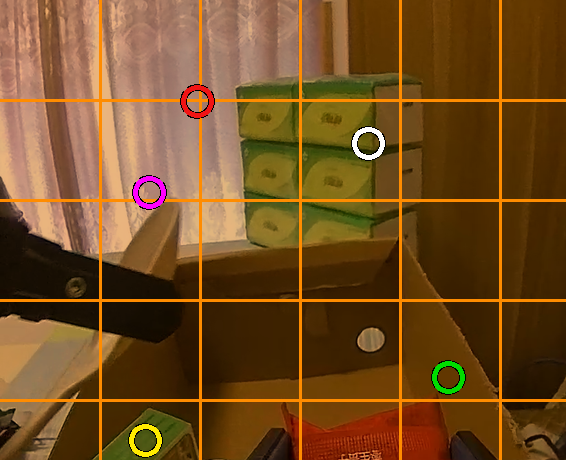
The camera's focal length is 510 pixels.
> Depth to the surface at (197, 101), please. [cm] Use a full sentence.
The estimated depth of the surface at (197, 101) from the camera is 159.9 cm.
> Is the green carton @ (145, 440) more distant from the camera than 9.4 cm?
yes
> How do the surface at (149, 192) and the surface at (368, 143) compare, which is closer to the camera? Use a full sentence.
Of the surface at (368, 143) and the surface at (149, 192), the one nearer the lens is the surface at (368, 143).
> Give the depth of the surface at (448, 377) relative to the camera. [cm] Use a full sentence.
The depth of the surface at (448, 377) is 28.9 cm.
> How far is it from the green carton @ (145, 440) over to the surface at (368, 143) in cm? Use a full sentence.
The actual distance between the green carton @ (145, 440) and the surface at (368, 143) is close to 43.0 cm.
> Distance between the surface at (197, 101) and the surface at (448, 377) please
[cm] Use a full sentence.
The estimated distance from the surface at (448, 377) to the surface at (197, 101) is 145.2 cm.
